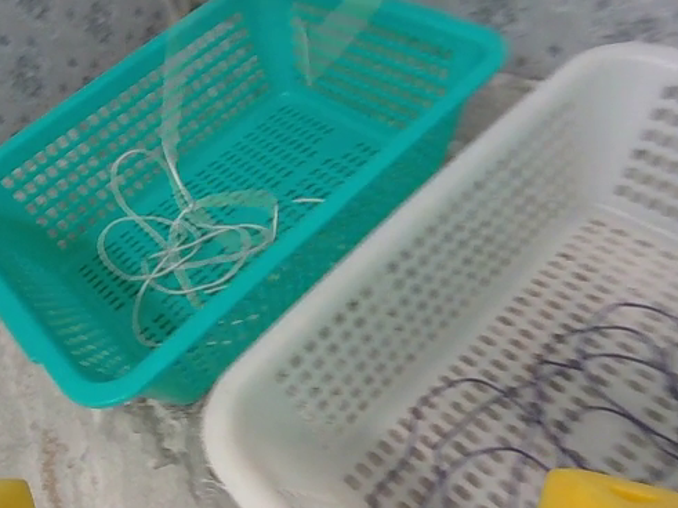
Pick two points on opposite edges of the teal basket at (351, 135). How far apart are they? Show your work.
Real span ≈ 35.2 cm
Edges: (14, 334), (451, 17)
Apparent span = sqrt((451 - 14)^2 + (334 - 17)^2) = 540 px
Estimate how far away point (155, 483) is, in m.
0.345
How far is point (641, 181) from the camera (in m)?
0.346
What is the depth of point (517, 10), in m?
0.463
